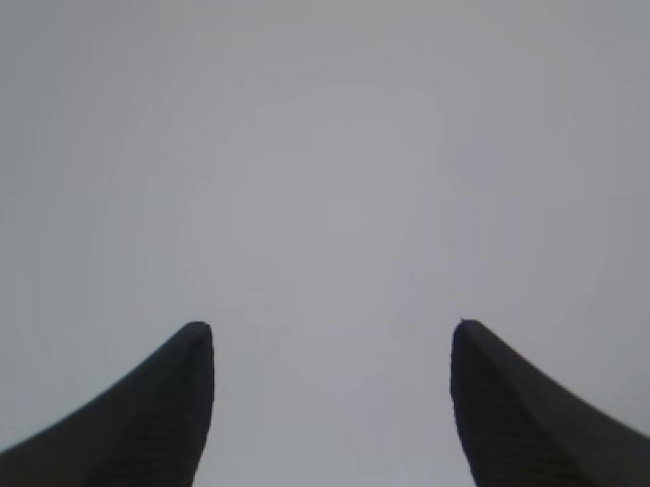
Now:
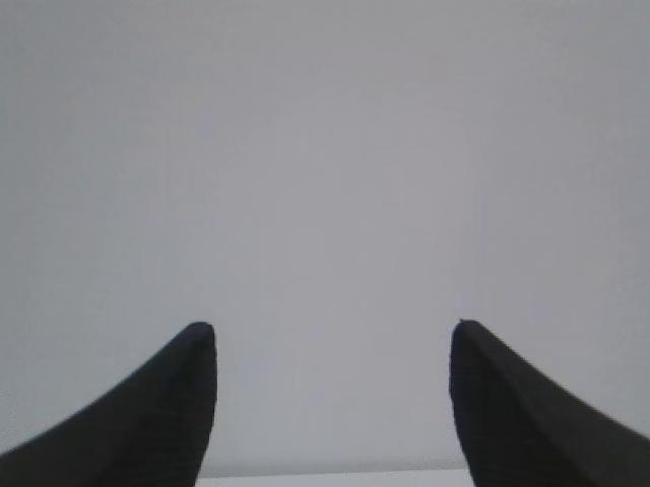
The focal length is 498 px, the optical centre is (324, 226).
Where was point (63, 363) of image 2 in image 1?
out of view
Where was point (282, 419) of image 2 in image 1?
out of view
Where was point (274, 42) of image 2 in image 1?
out of view
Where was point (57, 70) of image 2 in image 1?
out of view
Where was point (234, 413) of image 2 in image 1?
out of view
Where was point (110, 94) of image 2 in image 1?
out of view
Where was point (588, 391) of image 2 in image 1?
out of view
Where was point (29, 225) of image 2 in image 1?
out of view
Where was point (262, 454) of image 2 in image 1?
out of view
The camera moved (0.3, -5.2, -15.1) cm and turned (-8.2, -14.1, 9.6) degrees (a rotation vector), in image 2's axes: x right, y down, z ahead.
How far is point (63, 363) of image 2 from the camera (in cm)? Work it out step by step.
Match in image 1: out of view, so can't triangulate
Estimated depth ≈ 59.4 cm
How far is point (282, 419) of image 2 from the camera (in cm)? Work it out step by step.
Match in image 1: out of view, so can't triangulate
Estimated depth ≈ 60.9 cm
